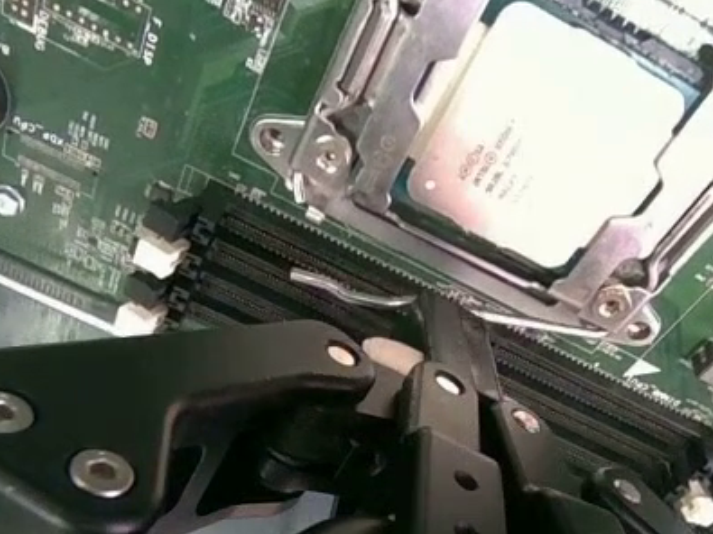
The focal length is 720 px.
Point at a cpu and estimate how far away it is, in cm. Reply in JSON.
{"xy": [558, 121], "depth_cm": 13.5}
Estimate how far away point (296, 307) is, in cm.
17.9
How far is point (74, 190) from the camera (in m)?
0.168
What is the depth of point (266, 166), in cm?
15.8
